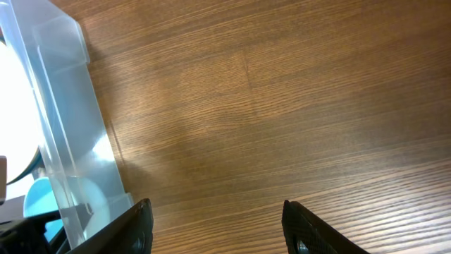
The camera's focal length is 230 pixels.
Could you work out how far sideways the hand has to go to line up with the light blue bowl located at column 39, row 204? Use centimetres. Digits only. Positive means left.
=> 23.5
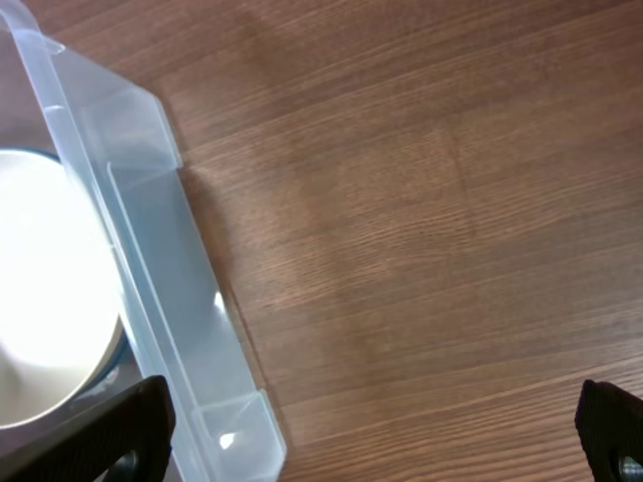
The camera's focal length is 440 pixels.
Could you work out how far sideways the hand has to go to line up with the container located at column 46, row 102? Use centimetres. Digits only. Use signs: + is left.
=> 18.3
